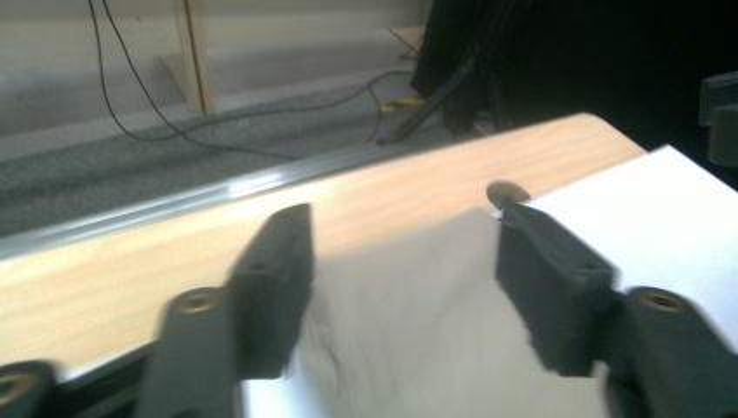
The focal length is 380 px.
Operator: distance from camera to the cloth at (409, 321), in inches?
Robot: ~9.5 inches.
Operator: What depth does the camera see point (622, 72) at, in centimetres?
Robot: ~101.7 centimetres.
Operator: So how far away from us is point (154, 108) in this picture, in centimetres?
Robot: ~133.6 centimetres.
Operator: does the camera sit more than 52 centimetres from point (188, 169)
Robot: Yes.
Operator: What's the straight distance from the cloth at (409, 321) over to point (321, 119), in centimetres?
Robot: ~134.1 centimetres.
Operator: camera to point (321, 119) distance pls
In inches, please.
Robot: ~58.8 inches.
